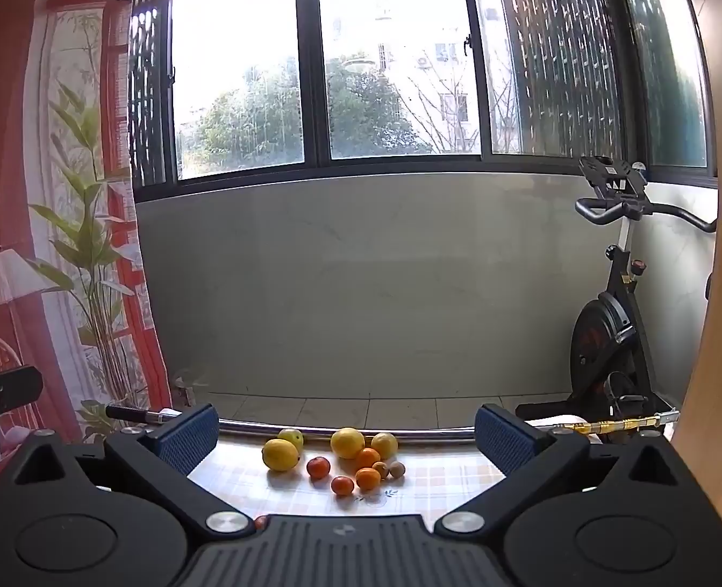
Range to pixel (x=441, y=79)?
154.8 centimeters
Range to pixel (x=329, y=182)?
156.6 centimeters
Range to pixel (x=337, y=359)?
176.0 centimeters
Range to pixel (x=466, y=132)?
160.0 centimeters
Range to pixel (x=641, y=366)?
98.2 centimeters
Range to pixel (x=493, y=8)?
143.2 centimeters
